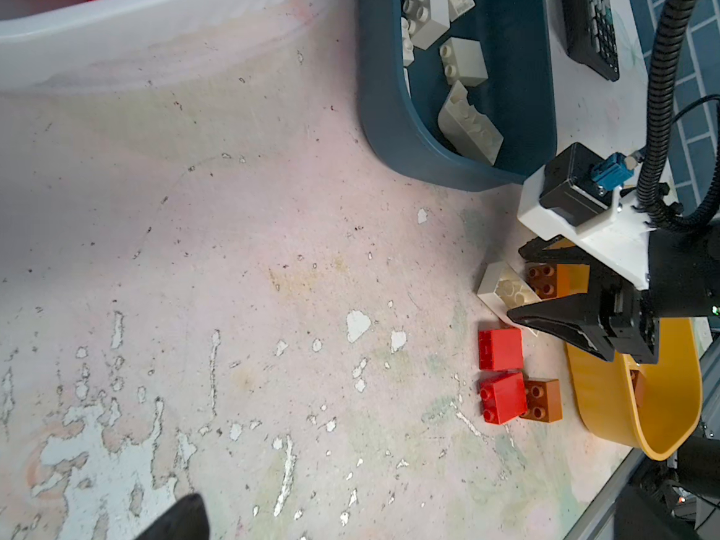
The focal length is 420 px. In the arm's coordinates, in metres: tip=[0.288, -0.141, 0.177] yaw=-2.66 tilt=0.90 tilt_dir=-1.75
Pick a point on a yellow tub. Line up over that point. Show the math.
Yellow tub: at (617, 418)
Going straight down, the gripper lands at: (216, 423)
Gap right in the picture ~ 0.344 m
Gap up in the picture ~ -0.023 m
Picture right, in the arm's axes = (cos(yaw), sin(yaw)) = (cos(-2.66), sin(-2.66)) = (-0.886, -0.463)
Picture up, in the arm's axes = (-sin(yaw), cos(yaw)) = (0.463, -0.886)
Move = gap right * picture right + gap up * picture up = 0.344 * (-0.886, -0.463) + (-0.023) * (0.463, -0.886) = (-0.315, -0.139) m
Goal = tip + move = (0.288, -0.141) + (-0.315, -0.139) = (-0.027, -0.280) m
Distance to move = sqrt((-0.315)**2 + (-0.139)**2) = 0.344 m
Lined up before moving (within 0.02 m)? 0.344 >= 0.02, so no
